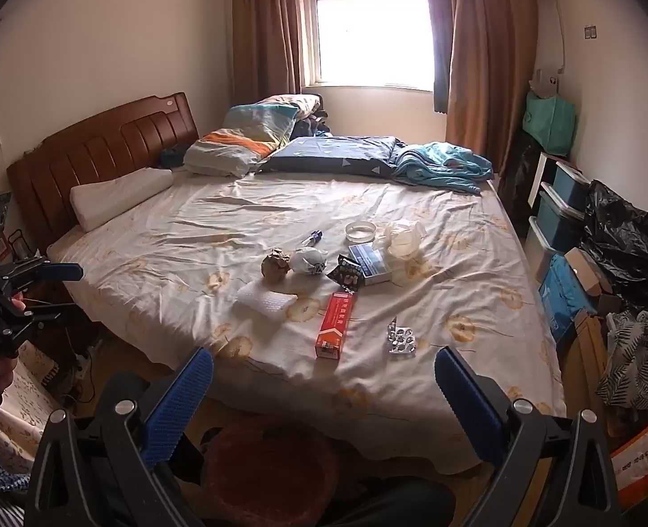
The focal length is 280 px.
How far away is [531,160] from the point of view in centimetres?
144.0

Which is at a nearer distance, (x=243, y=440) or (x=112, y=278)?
(x=243, y=440)

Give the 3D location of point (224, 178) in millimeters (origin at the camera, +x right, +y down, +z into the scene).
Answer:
(-528, -456, 1359)

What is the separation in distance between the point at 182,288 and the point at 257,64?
2392mm

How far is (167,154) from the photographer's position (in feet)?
5.113

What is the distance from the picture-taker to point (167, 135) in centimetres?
164.8

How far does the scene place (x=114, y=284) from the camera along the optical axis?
67.3 centimetres

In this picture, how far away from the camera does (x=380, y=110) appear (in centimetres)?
208.4

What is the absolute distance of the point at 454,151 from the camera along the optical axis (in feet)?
3.930

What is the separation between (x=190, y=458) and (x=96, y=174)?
63.20 inches

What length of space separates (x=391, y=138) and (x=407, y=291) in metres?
1.075

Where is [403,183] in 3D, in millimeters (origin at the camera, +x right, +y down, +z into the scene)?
(336, -335, 1096)

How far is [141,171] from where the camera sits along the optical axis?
4.422ft

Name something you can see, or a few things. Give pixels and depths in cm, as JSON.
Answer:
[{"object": "dark wrapper", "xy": [347, 272], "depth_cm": 60.4}, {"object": "brown paper ball", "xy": [276, 264], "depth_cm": 62.0}, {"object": "folded white wrap", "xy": [265, 304], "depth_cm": 54.6}, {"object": "red carton", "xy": [335, 325], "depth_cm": 48.7}, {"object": "silver blister pack", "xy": [400, 339], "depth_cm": 48.1}, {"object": "red-brown basket", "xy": [271, 470], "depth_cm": 52.7}]

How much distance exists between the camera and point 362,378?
16.81 inches

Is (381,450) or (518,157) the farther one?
(518,157)

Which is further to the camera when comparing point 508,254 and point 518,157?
point 518,157

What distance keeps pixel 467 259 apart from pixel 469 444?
463 millimetres
